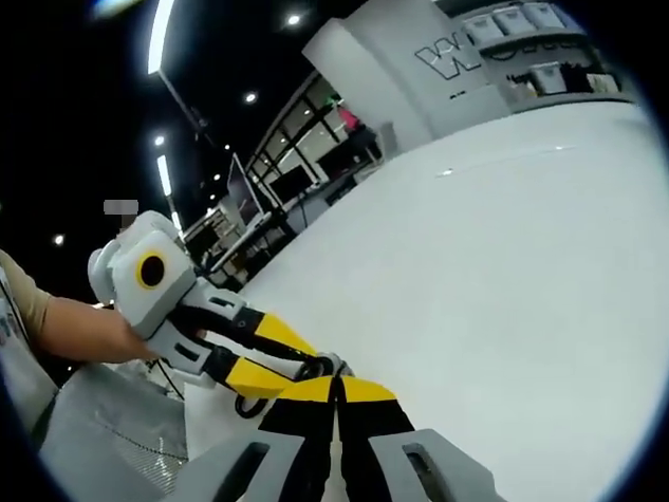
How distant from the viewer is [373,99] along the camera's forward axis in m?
1.805

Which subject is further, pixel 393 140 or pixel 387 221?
pixel 393 140

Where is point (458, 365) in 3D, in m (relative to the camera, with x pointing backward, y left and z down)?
(-0.097, -0.068, 0.062)

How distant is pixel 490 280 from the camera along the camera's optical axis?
12.9 cm

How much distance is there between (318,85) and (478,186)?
3.514 meters

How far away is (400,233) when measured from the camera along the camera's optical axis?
0.282 m

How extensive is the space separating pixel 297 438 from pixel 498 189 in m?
0.303

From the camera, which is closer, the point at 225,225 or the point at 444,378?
the point at 444,378

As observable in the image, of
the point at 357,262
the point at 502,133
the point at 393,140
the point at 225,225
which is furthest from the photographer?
the point at 225,225

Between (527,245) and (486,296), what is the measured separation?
6.0cm

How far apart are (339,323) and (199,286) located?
0.437ft

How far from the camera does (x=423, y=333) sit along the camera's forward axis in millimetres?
133

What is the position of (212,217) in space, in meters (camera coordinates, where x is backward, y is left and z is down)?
(-4.032, 2.461, -0.717)

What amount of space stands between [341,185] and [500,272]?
81.78 inches

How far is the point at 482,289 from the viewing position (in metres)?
0.129

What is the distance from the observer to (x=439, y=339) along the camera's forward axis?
12.0 centimetres

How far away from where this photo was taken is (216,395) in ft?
0.666

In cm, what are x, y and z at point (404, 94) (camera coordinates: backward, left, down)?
(-162.3, -63.3, -145.9)

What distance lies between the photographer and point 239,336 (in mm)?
148

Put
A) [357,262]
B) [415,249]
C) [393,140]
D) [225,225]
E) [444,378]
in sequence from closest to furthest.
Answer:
1. [444,378]
2. [415,249]
3. [357,262]
4. [393,140]
5. [225,225]

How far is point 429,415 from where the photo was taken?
8.2cm

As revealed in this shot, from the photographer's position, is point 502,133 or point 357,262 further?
point 502,133

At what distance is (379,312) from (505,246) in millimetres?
121
